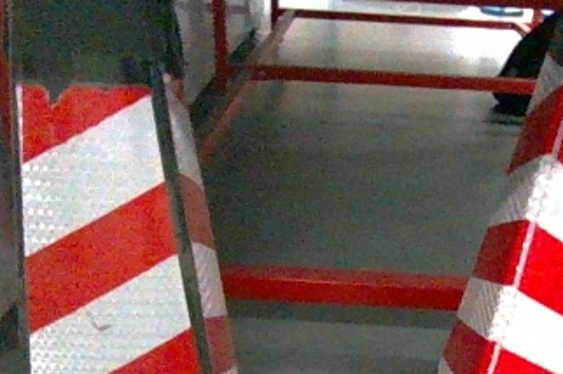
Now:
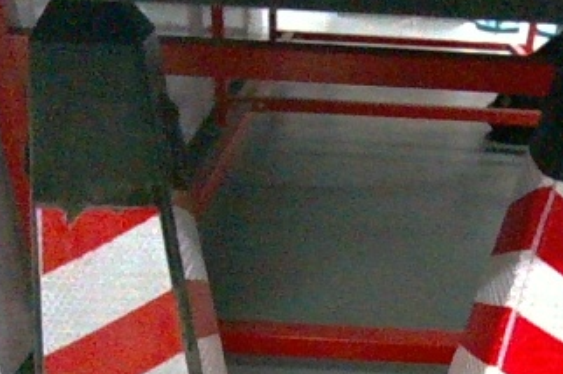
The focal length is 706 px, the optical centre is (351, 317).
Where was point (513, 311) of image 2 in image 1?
[531, 224]
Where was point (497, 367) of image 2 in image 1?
[514, 287]
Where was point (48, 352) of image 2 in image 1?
[29, 252]
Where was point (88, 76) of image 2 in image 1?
out of view
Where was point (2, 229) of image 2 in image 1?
out of view
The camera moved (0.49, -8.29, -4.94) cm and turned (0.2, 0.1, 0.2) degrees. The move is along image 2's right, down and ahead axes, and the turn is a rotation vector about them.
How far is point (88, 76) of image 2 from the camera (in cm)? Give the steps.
Same point in image 1: out of view, so can't triangulate
Estimated depth ≈ 54.4 cm
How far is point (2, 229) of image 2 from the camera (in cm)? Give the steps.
Same point in image 1: out of view, so can't triangulate
Estimated depth ≈ 99.8 cm
